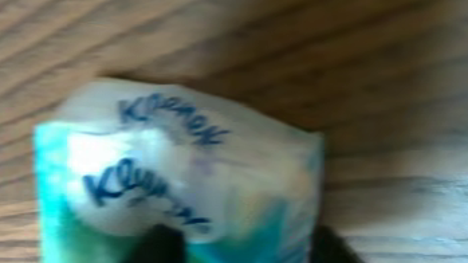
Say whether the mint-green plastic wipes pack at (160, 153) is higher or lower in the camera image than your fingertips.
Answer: higher
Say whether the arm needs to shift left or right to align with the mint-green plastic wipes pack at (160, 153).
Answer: left
